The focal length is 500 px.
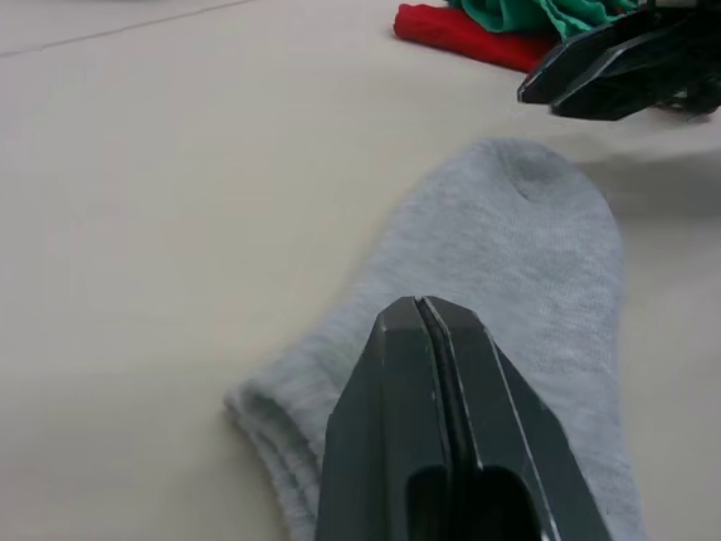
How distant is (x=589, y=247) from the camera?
16.3cm

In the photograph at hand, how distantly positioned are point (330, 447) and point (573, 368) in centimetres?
8.5

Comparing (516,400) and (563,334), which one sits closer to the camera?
(516,400)

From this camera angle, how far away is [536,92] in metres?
0.229

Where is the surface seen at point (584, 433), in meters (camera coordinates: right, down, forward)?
(0.050, 0.036, 0.109)

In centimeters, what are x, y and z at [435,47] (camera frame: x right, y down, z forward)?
(6.0, -17.7, 38.9)

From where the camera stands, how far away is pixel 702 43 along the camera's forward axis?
20.1 cm

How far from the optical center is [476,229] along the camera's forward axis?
0.524ft

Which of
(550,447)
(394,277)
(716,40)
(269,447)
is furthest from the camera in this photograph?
(716,40)

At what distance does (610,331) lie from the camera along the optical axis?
139mm

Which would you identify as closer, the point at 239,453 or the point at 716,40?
the point at 239,453

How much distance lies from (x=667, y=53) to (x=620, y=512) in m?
0.189

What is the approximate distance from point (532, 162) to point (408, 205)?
62mm

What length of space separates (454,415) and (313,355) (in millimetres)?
49

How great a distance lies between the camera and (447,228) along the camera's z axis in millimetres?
159

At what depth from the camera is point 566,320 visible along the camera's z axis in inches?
5.40

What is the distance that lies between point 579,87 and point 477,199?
0.083 m

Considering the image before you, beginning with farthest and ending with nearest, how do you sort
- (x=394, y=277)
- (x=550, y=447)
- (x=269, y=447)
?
(x=394, y=277) > (x=269, y=447) > (x=550, y=447)

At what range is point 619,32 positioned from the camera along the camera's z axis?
22.2cm

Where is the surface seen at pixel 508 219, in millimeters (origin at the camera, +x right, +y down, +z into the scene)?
(50, -17, 167)

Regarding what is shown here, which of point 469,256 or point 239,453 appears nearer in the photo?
point 239,453

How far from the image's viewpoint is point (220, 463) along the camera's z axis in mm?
108
